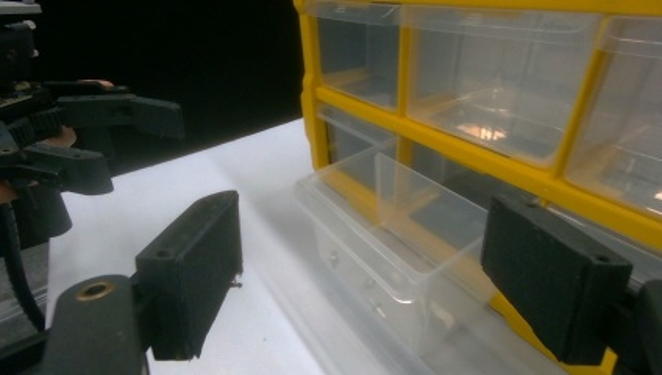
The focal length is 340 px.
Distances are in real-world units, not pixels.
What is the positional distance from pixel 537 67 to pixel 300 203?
0.160 m

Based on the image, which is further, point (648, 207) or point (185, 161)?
point (185, 161)

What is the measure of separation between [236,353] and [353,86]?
0.241 meters

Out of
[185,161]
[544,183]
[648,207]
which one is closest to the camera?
[648,207]

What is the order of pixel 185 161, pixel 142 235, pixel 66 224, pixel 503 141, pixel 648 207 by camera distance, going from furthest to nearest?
1. pixel 185 161
2. pixel 142 235
3. pixel 66 224
4. pixel 503 141
5. pixel 648 207

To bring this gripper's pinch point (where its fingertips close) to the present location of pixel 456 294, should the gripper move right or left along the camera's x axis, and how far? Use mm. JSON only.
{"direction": "right", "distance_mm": 63}

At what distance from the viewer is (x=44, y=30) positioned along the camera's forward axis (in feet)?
1.652

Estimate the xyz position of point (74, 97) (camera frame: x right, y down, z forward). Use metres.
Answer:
(-0.184, -0.065, 0.242)

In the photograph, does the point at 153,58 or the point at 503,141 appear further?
the point at 153,58

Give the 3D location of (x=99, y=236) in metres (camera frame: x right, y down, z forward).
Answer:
(-0.254, 0.054, 0.370)

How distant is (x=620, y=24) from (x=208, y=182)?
42.2cm

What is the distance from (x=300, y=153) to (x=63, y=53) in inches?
15.88

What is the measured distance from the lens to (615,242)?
0.168 metres

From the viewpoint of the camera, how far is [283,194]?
0.411 m

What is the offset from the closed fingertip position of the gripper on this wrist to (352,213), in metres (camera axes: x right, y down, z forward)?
(0.009, 0.015, 0.173)

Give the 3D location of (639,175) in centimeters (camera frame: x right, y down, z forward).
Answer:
(14.5, -0.5, 15.9)

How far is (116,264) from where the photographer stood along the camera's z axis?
33.2 cm

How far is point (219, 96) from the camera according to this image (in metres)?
0.595

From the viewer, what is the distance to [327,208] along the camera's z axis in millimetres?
213

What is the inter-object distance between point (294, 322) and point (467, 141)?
186mm

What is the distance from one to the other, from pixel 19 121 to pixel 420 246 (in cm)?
29.3

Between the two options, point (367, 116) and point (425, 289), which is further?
point (367, 116)

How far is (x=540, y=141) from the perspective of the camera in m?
0.192

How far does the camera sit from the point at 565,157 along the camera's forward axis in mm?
180

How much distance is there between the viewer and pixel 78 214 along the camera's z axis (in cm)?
40.5

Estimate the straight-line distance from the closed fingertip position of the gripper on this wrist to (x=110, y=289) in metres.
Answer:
0.076

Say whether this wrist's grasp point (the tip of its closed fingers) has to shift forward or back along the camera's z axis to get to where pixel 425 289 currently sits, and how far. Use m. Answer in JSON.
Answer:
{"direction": "forward", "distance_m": 0.052}
